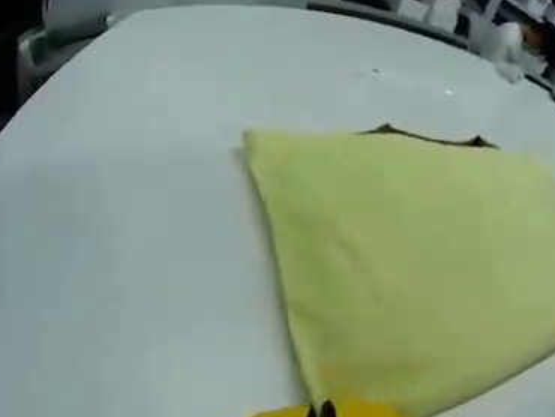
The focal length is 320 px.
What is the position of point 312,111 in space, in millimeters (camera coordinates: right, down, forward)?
(32, -94, 298)

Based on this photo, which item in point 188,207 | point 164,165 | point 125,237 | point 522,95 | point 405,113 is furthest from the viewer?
point 522,95

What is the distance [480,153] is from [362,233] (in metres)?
0.21

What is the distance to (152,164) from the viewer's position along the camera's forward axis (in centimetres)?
21.7

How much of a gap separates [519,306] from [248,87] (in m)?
0.32

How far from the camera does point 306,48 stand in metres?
0.47

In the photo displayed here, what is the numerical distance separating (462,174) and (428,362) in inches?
7.35

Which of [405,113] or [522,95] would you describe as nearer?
[405,113]

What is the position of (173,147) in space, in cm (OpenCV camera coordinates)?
(-8.0, -4.8, 23.3)

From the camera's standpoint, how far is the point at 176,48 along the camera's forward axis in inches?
16.83

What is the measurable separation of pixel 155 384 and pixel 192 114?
0.738ft

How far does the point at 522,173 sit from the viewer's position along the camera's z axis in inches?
10.89

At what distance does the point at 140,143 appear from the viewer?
236 millimetres

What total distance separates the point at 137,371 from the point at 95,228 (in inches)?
3.69

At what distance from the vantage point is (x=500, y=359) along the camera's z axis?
0.405 ft

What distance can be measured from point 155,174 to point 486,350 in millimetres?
231

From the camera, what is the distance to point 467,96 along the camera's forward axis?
0.46 meters

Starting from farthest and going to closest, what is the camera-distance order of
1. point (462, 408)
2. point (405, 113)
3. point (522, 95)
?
point (522, 95)
point (405, 113)
point (462, 408)

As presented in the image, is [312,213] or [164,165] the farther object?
[164,165]

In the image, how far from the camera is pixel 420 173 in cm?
22.8

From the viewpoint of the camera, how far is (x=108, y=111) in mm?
275

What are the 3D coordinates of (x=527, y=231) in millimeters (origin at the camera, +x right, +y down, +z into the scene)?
(207, 11, 207)

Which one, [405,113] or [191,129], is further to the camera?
[405,113]
